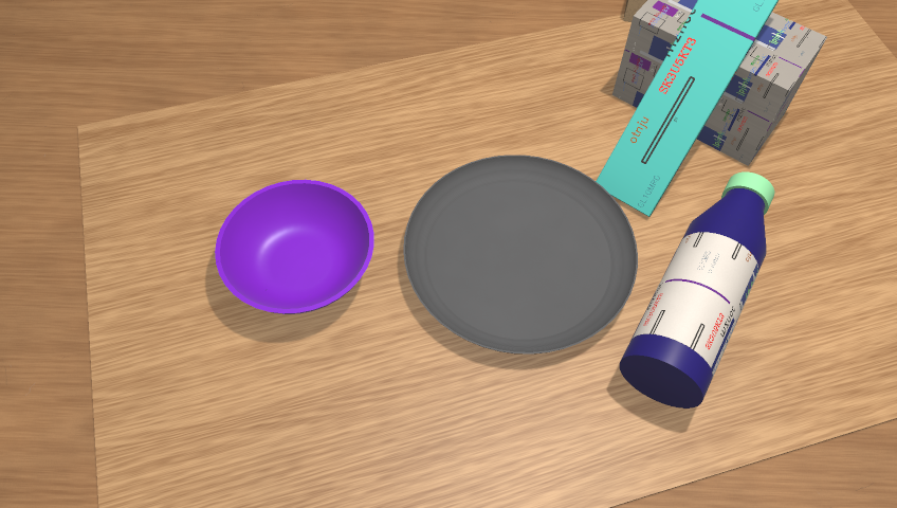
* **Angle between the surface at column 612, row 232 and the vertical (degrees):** 59 deg
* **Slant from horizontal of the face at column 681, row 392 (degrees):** 90 deg
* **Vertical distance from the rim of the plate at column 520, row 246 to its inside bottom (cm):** 1.2 cm
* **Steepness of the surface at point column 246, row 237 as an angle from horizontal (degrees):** 50 deg
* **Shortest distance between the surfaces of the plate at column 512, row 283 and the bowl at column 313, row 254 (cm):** 2.1 cm
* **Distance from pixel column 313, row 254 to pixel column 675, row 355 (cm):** 23.4 cm
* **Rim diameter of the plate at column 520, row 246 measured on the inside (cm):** 14.8 cm
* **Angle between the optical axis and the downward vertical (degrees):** 32 deg
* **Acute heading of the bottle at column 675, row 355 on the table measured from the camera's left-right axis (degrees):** 60 deg
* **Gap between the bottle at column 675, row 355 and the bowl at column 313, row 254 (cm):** 16.0 cm
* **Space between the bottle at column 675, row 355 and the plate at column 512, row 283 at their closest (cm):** 1.4 cm
